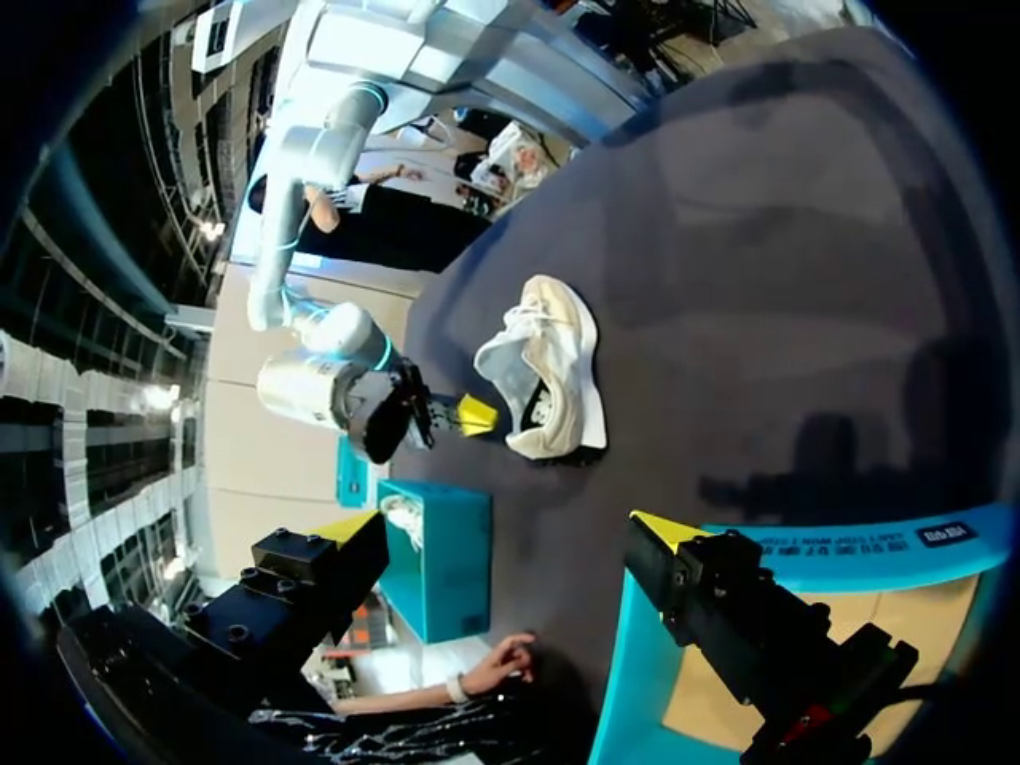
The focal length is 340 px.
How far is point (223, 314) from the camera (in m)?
1.627
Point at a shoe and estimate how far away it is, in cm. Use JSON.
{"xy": [542, 367], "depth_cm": 40.2}
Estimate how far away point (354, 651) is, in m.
3.034
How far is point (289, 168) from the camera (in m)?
0.437
